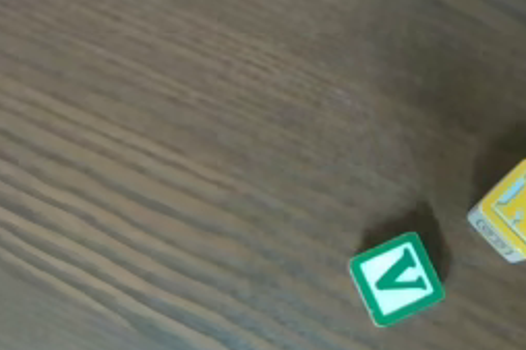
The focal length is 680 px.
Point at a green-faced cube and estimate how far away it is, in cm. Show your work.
Location: (394, 274)
Endpoints: (379, 244), (412, 314)
Apparent size = √((412 - 379)² + (314 - 244)²) = 77 px
Physical size ≈ 3.1 cm
Distance from the camera = focal length × physical size / apparent size = 680 × 3.1 / 77 = 27.4 cm
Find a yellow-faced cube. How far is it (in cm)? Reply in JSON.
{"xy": [522, 212], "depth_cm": 27.1}
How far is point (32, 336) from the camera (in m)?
0.297
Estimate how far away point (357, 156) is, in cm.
30.3
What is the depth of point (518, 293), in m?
0.300
